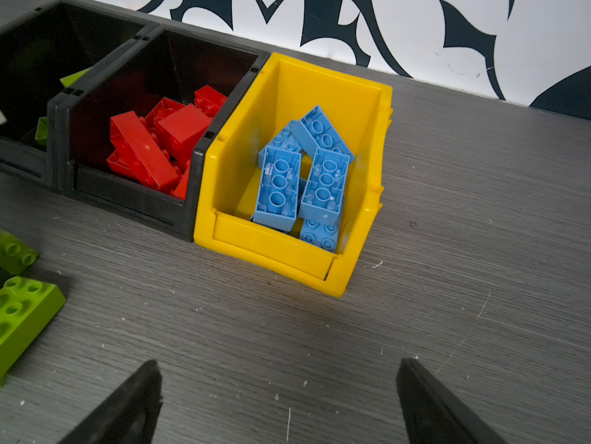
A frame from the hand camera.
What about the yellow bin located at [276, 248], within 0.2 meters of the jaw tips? yes
